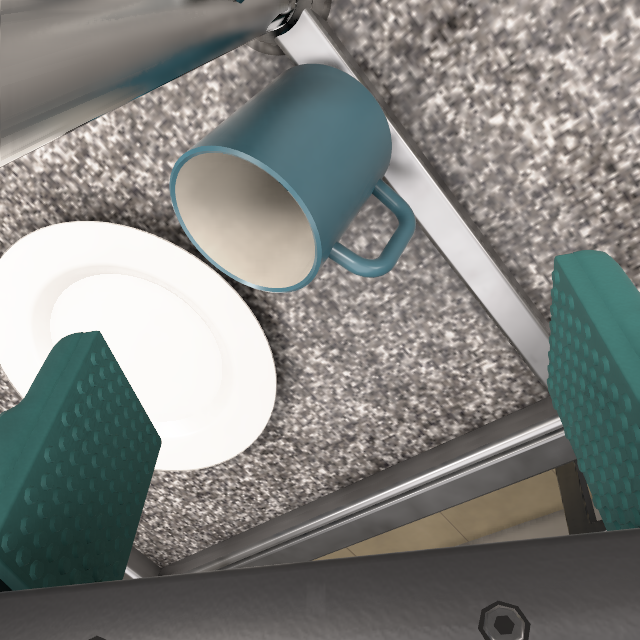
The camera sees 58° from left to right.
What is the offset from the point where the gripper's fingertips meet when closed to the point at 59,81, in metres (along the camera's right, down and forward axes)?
(-0.062, -0.063, 0.001)

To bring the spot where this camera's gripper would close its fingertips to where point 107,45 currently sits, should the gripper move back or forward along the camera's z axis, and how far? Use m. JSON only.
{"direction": "forward", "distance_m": 0.018}

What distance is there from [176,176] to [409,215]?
0.468 feet

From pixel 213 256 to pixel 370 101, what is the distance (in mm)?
136

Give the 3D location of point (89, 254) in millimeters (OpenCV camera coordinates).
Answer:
(-191, -54, 482)

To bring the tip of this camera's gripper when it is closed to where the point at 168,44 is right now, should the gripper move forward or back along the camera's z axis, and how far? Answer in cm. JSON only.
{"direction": "forward", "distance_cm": 5.4}

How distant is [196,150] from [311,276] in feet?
0.301

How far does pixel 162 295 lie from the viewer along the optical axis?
1.663 feet

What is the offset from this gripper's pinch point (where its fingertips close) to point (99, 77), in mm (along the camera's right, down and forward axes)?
(-59, -71, 17)

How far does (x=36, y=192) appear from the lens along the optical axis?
47.9 cm

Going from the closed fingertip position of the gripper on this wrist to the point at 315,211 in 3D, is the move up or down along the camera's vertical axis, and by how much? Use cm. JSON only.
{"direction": "up", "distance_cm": 6.6}

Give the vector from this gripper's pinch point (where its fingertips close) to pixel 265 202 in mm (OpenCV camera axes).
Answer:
(-41, -91, 272)

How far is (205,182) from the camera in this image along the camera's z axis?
0.363m

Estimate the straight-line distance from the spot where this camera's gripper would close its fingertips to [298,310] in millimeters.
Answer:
367

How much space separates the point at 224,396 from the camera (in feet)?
1.804

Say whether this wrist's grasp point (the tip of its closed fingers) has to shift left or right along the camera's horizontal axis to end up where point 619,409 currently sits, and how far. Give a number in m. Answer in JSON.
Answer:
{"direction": "right", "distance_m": 0.044}

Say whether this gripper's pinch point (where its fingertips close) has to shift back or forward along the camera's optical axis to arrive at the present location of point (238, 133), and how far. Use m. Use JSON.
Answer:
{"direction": "forward", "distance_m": 0.172}

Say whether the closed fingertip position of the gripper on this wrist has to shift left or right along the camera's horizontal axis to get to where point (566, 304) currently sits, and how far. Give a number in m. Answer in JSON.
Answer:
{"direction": "right", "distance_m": 0.043}

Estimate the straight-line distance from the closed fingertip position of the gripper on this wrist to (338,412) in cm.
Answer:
42.7

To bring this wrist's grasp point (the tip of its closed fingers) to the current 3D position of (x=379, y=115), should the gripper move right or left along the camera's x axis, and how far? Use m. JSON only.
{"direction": "right", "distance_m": 0.034}
